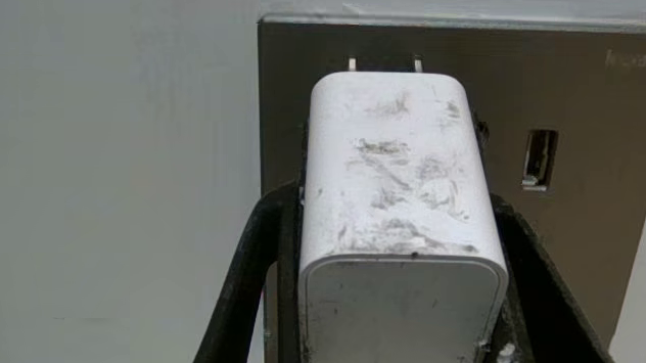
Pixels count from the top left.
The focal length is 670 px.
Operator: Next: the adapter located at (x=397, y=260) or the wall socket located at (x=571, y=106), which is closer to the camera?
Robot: the adapter
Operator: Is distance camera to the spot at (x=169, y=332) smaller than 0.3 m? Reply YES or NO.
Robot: YES
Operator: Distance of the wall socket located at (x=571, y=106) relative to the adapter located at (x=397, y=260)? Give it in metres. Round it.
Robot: 0.07 m
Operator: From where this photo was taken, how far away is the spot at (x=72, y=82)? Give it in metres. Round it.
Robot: 0.16 m
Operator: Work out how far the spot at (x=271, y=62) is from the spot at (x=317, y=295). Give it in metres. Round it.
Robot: 0.07 m
